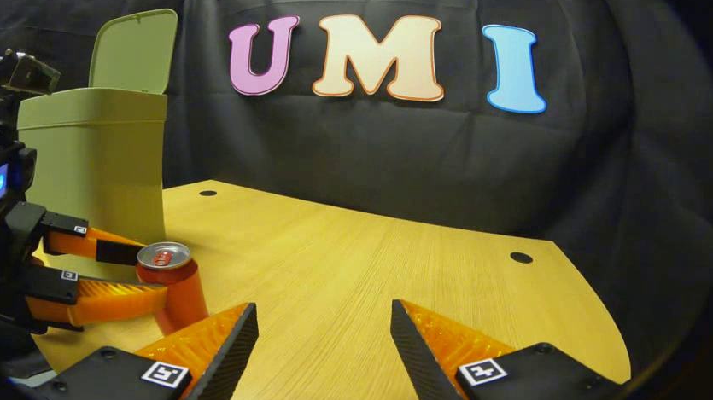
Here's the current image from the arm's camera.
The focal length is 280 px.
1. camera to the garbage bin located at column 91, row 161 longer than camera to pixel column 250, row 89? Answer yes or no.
No
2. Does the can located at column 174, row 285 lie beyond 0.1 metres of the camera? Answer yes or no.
Yes
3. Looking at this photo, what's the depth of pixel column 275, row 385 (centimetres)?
17.7
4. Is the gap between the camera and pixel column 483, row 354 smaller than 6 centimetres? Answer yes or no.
No
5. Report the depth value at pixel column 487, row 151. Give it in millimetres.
617
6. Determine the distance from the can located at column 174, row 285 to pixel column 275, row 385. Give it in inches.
5.1
